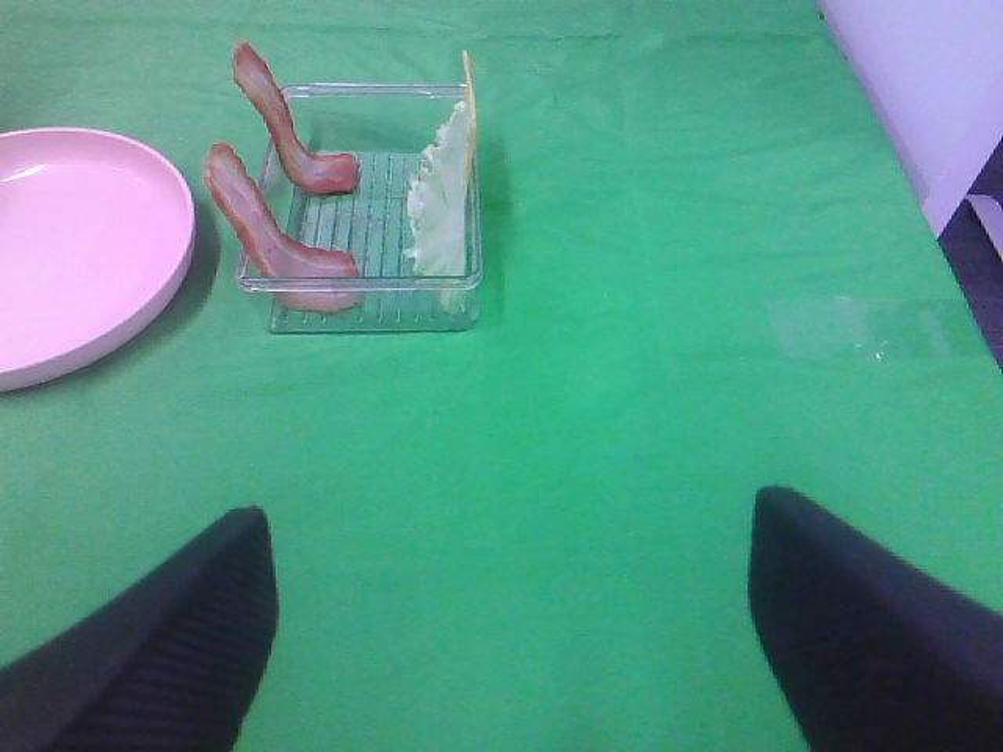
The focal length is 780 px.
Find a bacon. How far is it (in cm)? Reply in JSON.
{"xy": [318, 173], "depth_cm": 53.2}
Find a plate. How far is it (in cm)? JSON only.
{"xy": [96, 204], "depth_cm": 50.9}
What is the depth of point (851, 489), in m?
0.41
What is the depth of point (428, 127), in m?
0.57
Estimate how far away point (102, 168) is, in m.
0.53
